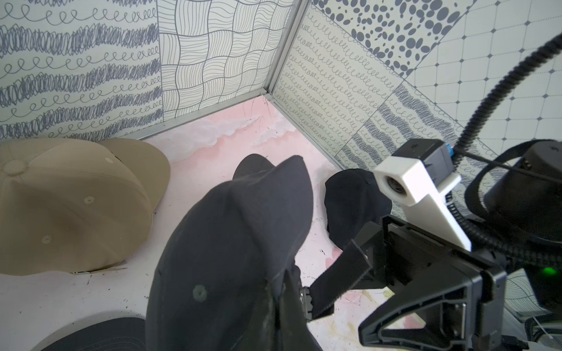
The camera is 38.3 cm above the table.
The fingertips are 28.4 cm off the table.
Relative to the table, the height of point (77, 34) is 18.3 cm.
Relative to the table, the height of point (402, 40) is 30.8 cm.
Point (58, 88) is 11.3 cm above the table.
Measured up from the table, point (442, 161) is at 32.3 cm.
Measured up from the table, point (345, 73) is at 17.8 cm.
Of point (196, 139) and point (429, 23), point (196, 139) is lower.
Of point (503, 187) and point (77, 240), point (77, 240) is lower.
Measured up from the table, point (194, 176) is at 0.0 cm.
